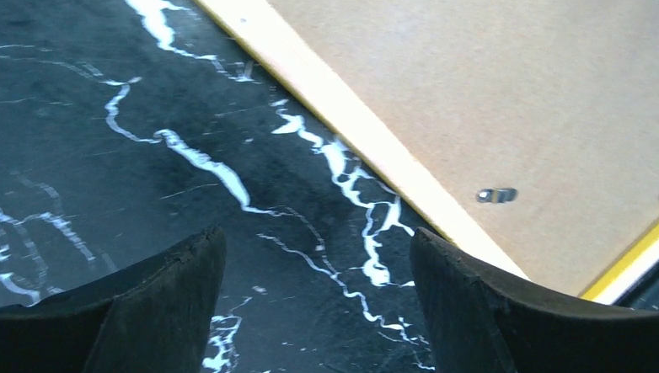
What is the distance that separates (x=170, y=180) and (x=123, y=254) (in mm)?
41

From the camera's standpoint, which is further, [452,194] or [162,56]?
[452,194]

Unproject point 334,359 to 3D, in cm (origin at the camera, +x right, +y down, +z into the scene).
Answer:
(0.3, 10.3, 21.4)

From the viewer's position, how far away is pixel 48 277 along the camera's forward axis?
0.500 ft

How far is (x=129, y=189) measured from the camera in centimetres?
14.9

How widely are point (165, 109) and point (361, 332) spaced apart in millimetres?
159

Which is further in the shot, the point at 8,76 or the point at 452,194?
the point at 452,194

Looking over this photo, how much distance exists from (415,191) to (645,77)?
0.147 m

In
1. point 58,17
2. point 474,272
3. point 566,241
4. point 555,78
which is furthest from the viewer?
point 566,241

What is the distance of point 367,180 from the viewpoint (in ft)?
0.587

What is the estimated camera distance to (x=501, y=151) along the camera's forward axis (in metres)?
0.183

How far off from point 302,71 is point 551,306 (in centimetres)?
10.7

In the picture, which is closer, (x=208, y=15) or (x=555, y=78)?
(x=208, y=15)

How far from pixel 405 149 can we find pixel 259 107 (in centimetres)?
6.6

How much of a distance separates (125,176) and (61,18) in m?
0.060

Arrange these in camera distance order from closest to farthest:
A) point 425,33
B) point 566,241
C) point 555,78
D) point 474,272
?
point 474,272, point 425,33, point 555,78, point 566,241

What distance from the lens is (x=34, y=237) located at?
145 millimetres

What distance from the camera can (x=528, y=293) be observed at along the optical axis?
80 millimetres

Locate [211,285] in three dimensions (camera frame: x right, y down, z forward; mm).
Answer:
(-42, 35, 128)

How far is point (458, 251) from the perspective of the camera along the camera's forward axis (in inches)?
4.51

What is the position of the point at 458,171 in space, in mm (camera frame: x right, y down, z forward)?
(63, -7, 179)

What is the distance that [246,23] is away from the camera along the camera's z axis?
12.4cm

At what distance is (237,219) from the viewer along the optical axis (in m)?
0.167
